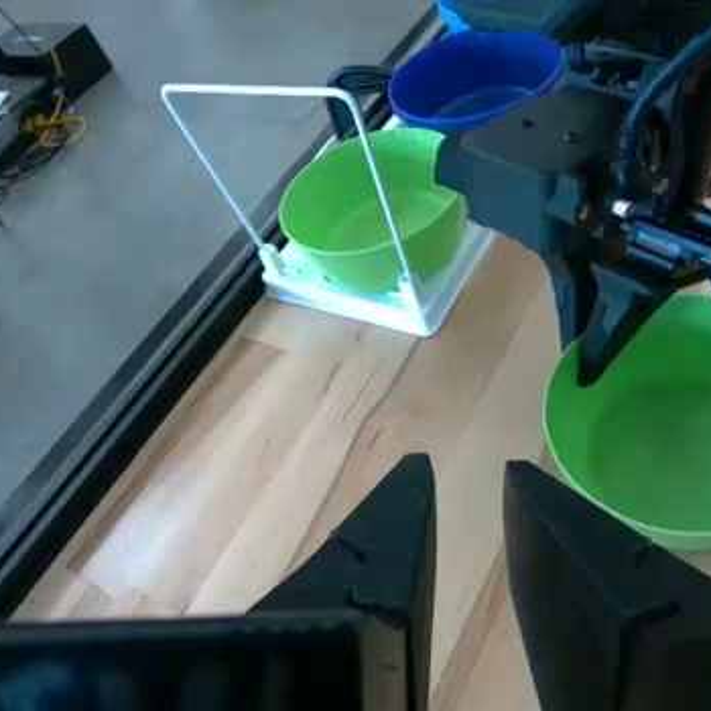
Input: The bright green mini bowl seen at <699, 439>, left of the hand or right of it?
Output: Confirmed: right.
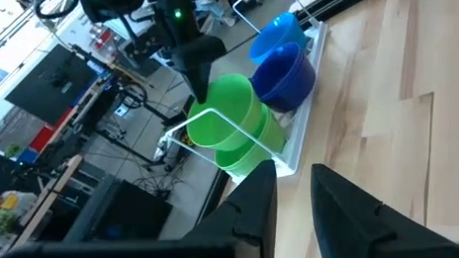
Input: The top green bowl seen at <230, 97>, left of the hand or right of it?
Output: Confirmed: left.
